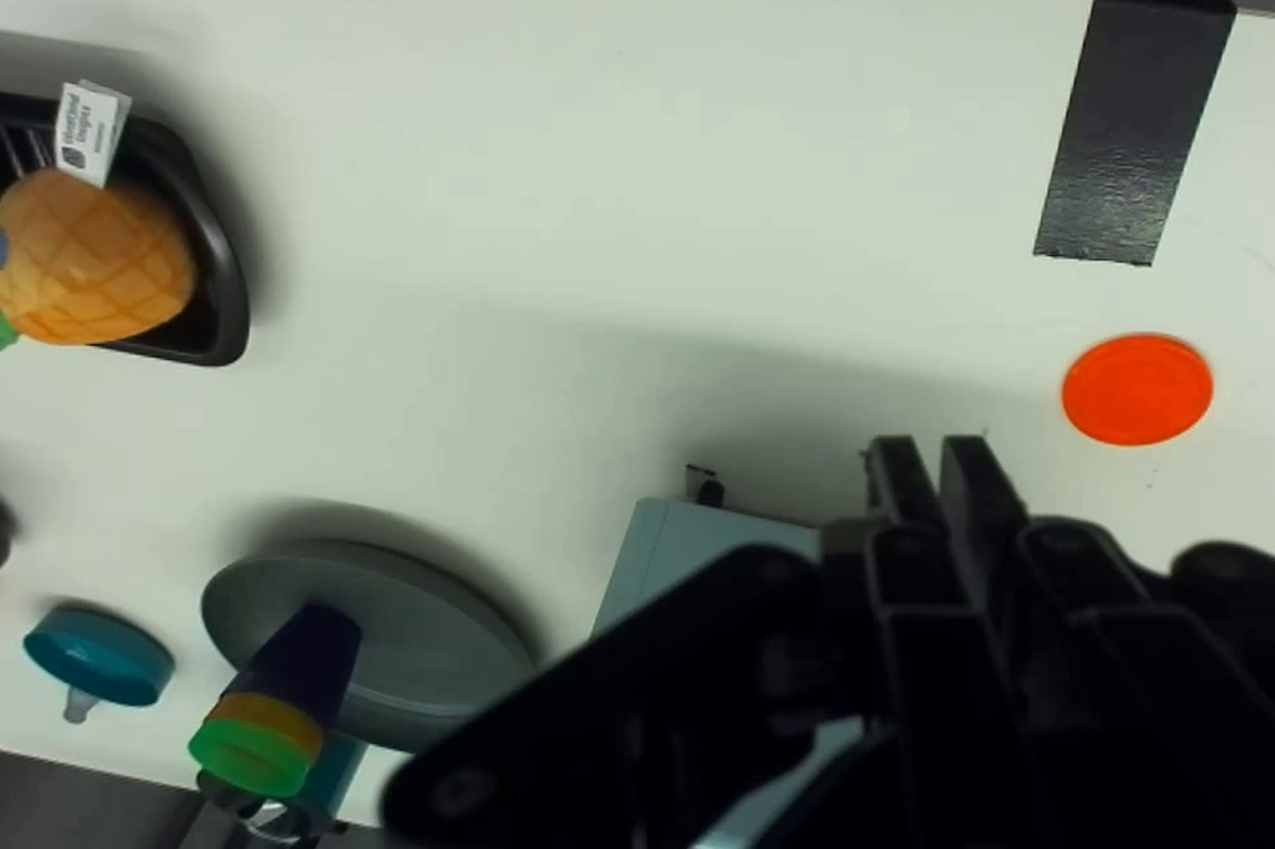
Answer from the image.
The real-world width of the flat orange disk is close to 6.8 centimetres.
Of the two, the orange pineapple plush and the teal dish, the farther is the teal dish.
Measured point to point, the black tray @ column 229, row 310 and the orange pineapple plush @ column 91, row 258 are 6.9 centimetres apart.
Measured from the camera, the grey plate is 71.6 centimetres away.
